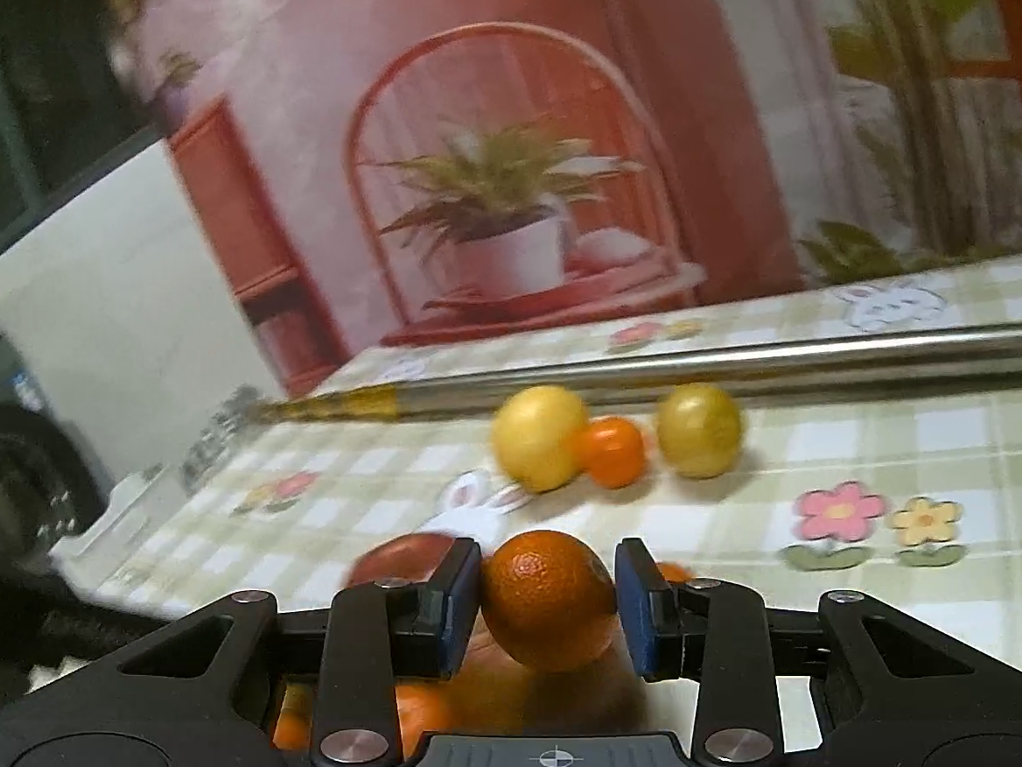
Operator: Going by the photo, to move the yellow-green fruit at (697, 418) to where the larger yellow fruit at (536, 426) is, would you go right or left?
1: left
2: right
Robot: 1
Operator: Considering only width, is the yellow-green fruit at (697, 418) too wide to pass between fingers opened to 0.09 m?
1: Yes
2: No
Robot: 2
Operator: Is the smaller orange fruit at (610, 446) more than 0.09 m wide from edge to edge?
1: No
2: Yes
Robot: 1
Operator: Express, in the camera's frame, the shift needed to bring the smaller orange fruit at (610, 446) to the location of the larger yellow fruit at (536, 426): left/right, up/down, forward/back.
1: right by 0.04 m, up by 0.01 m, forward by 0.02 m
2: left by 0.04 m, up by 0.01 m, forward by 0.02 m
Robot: 2
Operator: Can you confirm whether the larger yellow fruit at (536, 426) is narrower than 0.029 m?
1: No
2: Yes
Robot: 1
